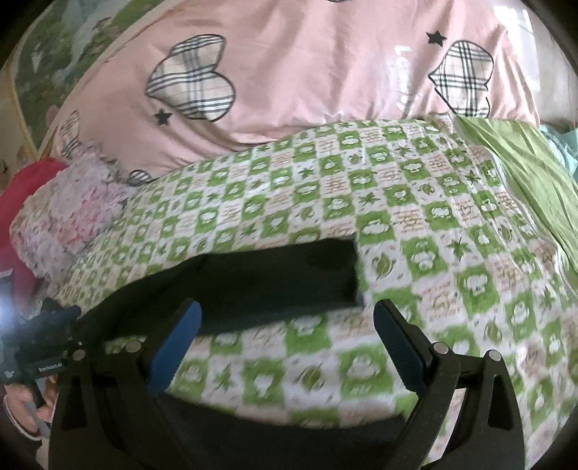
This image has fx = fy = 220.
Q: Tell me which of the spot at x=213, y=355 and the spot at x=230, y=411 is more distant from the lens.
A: The spot at x=213, y=355
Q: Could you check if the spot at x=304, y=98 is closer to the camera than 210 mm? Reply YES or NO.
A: NO
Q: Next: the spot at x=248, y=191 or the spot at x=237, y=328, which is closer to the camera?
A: The spot at x=237, y=328
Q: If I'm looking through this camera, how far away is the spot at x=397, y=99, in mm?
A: About 328 mm
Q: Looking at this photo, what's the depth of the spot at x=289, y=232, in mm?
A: About 269 mm
